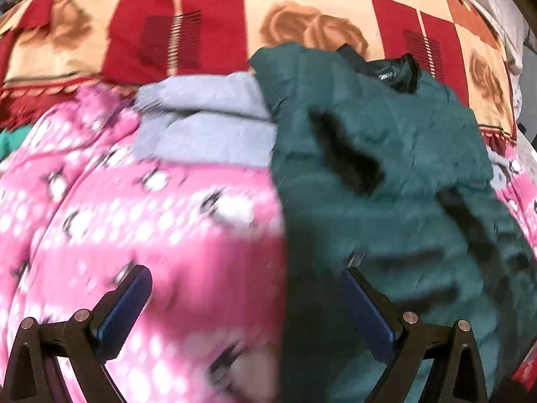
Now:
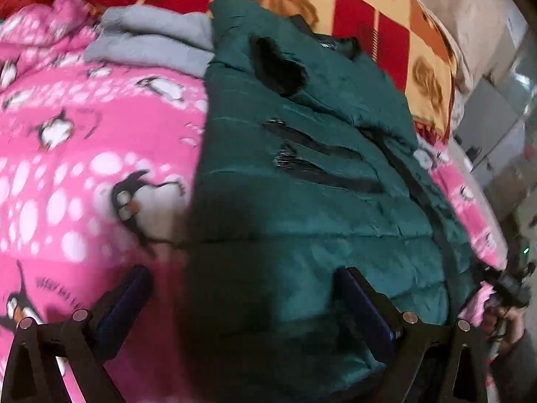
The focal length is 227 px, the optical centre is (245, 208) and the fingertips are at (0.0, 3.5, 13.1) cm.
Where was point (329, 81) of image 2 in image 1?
[402, 146]
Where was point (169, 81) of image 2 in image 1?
[235, 194]
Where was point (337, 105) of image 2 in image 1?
[415, 181]
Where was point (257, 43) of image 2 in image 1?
[319, 121]
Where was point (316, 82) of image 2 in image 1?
[393, 165]
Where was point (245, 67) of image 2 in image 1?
[311, 150]
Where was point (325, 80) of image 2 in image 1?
[399, 149]
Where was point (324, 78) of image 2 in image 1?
[398, 146]
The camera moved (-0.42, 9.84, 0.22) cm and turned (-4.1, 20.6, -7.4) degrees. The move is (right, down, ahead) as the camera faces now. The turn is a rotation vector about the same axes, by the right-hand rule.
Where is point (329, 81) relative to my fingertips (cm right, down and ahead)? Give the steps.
In image 1: (402, 146)
Lens distortion: too large to triangulate
Depth ~ 24.1 cm
Right of the camera ~ 10.7 cm
Down from the camera ~ -16.1 cm
From the fingertips = (right, down, depth) - fingertips = (10.7, -16.1, 24.1) - (0.0, 3.5, 13.1) = (10.7, -19.6, 11.0) cm
Between the fingers? no
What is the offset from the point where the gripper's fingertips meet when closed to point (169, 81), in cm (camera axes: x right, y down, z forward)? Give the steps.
In image 1: (235, 194)
Lens distortion: too large to triangulate
Depth ~ 20.4 cm
Right of the camera ~ -8.1 cm
Down from the camera ~ -13.5 cm
From the fingertips = (right, down, depth) - fingertips = (-8.1, -13.5, 20.4) - (0.0, 3.5, 13.1) = (-8.1, -17.0, 7.3) cm
Between the fingers? no
